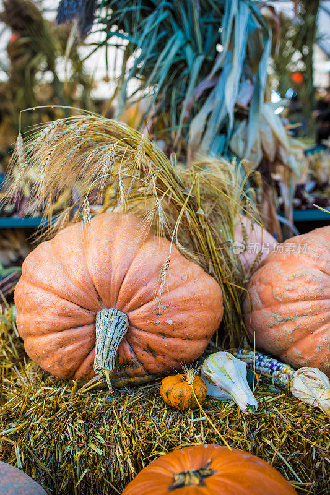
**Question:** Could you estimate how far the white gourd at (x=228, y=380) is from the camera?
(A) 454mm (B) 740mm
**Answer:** (B) 740mm

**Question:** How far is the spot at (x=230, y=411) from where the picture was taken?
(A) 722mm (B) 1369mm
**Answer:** (A) 722mm

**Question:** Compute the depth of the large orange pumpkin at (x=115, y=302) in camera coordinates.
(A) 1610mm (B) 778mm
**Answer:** (B) 778mm

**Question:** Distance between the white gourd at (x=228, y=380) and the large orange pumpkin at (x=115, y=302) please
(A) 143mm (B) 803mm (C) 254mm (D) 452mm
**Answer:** (C) 254mm

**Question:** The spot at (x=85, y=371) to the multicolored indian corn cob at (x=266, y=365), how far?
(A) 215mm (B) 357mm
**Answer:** (B) 357mm

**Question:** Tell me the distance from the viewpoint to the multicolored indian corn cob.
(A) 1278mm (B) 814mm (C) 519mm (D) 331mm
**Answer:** (B) 814mm

